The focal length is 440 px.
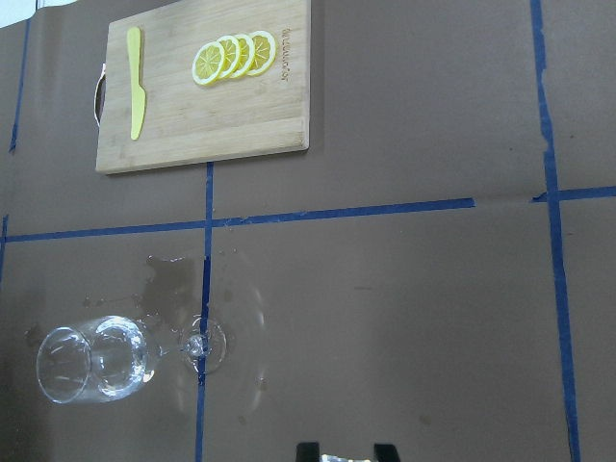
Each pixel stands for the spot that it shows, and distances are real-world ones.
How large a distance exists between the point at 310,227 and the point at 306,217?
0.014 meters

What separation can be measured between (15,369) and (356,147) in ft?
1.994

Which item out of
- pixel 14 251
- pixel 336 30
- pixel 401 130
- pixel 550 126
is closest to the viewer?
pixel 550 126

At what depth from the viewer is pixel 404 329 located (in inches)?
18.25

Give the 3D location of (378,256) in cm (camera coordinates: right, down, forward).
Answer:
(7.6, 2.9, 48.6)

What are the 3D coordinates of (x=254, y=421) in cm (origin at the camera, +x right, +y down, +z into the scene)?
(-6.3, 22.0, 51.1)

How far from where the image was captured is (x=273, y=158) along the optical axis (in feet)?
1.820

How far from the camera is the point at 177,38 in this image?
625 mm

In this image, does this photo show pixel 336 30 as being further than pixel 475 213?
Yes

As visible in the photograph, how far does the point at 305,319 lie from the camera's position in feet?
1.664

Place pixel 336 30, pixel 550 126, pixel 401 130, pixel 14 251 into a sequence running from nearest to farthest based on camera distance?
1. pixel 550 126
2. pixel 401 130
3. pixel 336 30
4. pixel 14 251

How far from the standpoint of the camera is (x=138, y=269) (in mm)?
610

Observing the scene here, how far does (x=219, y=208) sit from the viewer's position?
57.4 centimetres

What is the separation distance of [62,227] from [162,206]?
0.191 meters

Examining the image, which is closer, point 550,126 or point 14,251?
point 550,126

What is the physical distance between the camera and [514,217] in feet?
1.444

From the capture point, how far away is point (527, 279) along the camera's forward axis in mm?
427

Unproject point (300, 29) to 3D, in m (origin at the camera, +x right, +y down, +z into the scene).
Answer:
(-0.010, -0.247, 0.549)

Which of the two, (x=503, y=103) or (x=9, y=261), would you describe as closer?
(x=503, y=103)

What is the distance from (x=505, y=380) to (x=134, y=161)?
53.1cm

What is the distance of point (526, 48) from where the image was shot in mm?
459

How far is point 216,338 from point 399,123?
33.6 cm

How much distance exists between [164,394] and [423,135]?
1.462 ft
